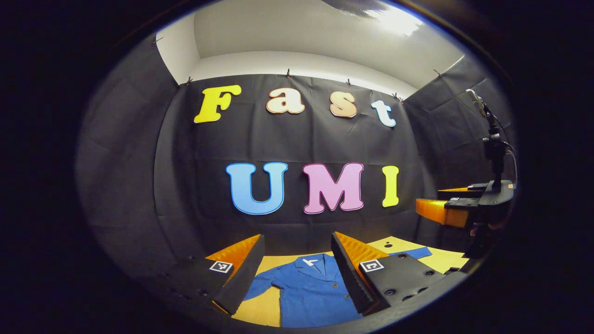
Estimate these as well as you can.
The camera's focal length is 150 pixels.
[INFO] lens-to-point (288, 89) distance: 80.0 centimetres.
[INFO] distance point (396, 128) to point (267, 237): 114.0 centimetres.
[INFO] point (327, 239) z distance from camera: 77.4 centimetres.
